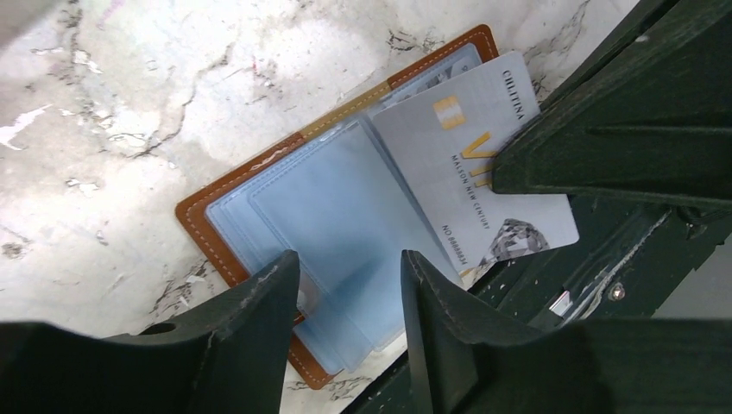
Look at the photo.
1. my fingertips and the card holder at column 255, row 215: how far apart? [mm]
The separation between the fingertips and the card holder at column 255, row 215 measures 43 mm.
2. For the silvery credit card at column 445, row 129, what's the left/right correction for the gripper? [mm]
The horizontal offset in the image from the tool tip to the silvery credit card at column 445, row 129 is 35 mm right.
3. How far in front of the tool tip does the silvery credit card at column 445, row 129 sit along the gripper's pointing direction, ignoring sideways offset? [mm]
Along the tool axis, the silvery credit card at column 445, row 129 sits beyond the tool tip by 26 mm.
